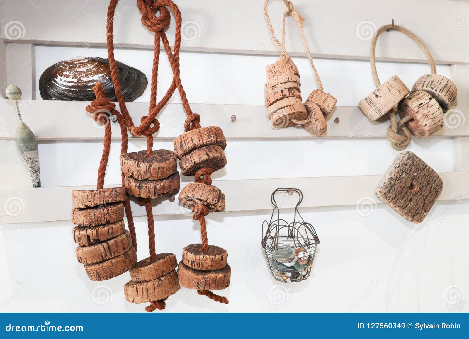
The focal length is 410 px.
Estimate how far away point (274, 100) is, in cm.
63.3
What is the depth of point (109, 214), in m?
0.544
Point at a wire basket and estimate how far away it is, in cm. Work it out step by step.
Pixel: (289, 243)
Edge pixels: (283, 187), (292, 281)
Span in pixels = √((292 - 283)² + (281 - 187)²) = 94 px
Real span ≈ 14.9 cm
Depth = focal length × real span / span in pixels = 410 × 14.9 / 94 = 65.0 cm
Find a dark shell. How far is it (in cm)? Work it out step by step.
Pixel: (86, 77)
Edge pixels: (39, 80), (147, 80)
Span in pixels = 147 - 39 = 108 px
Real span ≈ 16.5 cm
Depth = focal length × real span / span in pixels = 410 × 16.5 / 108 = 62.6 cm
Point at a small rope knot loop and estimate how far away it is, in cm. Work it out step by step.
Pixel: (398, 132)
Edge pixels: (393, 111), (400, 150)
Span in pixels = √((400 - 393)² + (150 - 111)²) = 40 px
Real span ≈ 6.8 cm
Depth = focal length × real span / span in pixels = 410 × 6.8 / 40 = 69.7 cm
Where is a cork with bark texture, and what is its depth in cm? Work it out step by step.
Pixel: (410, 187)
Edge pixels: (401, 153), (419, 222)
Span in pixels = √((419 - 401)² + (222 - 153)²) = 71 px
Real span ≈ 12.0 cm
Depth = focal length × real span / span in pixels = 410 × 12.0 / 71 = 69.3 cm
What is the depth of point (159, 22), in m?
0.629
